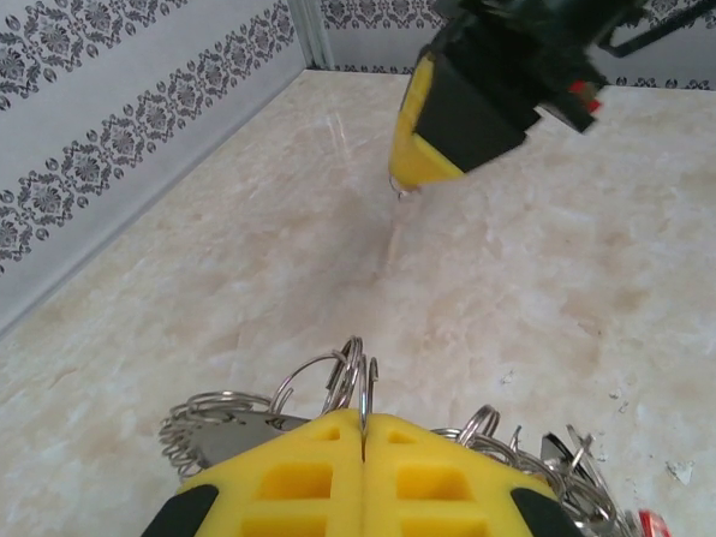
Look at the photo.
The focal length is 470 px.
1. Checking: how far is the patterned wall at column 105, row 117 from my camera right now? Don't use digits.
Fifty-eight centimetres
2. For this image, determine the depth of the surface at column 209, row 489. Don't use digits.
Six centimetres
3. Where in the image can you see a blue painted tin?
Blue painted tin not found
4. What's the camera's distance to the surface at column 25, row 31? Don't use digits.
Forty-nine centimetres
